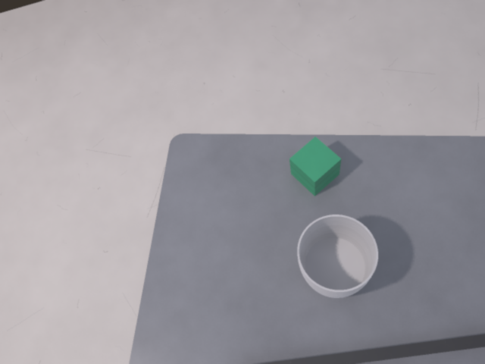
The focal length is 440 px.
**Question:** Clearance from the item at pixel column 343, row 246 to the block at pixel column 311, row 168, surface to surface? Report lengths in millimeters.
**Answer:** 36

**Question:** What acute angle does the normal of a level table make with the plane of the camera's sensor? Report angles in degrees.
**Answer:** 64

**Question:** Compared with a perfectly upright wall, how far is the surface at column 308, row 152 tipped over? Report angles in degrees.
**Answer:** 90

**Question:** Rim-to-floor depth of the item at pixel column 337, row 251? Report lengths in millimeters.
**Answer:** 43

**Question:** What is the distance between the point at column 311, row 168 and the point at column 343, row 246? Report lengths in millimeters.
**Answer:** 69

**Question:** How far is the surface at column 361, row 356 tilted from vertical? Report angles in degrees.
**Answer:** 90

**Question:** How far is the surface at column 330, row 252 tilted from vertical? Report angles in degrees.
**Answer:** 90

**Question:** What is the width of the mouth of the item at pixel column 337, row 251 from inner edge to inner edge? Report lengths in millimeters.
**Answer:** 54

